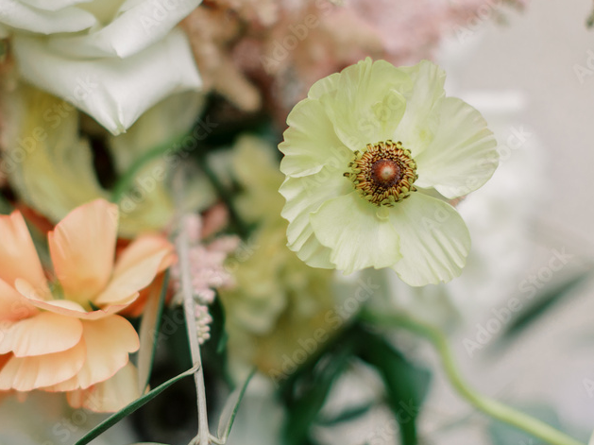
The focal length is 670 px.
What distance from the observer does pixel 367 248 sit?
0.77ft

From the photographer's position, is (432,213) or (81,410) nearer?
(432,213)

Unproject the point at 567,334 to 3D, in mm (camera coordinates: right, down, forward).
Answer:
(269, 112, 688)

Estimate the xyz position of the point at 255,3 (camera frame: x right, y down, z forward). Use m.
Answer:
(-0.02, -0.10, 0.30)

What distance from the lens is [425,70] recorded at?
0.77 feet

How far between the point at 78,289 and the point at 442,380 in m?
0.49

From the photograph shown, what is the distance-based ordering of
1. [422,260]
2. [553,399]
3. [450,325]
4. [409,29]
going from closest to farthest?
[422,260] → [409,29] → [450,325] → [553,399]

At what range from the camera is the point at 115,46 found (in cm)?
25

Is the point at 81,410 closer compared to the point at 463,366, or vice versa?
the point at 81,410

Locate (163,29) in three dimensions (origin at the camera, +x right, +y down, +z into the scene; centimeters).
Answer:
(-5, -8, 26)

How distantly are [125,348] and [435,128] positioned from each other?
0.14 meters

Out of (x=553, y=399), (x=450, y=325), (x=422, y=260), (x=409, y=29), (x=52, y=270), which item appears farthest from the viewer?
(x=553, y=399)

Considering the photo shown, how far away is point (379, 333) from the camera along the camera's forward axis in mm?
412

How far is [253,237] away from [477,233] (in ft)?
0.54

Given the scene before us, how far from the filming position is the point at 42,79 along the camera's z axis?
27cm

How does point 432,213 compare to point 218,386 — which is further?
point 218,386

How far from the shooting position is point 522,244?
1.60 ft

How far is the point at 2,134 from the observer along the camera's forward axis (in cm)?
30

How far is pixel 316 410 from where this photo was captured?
14.9 inches

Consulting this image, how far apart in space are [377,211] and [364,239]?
1 centimetres

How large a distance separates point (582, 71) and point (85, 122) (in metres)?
0.53

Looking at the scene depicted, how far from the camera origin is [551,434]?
314 mm

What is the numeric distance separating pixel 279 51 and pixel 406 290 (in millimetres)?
166
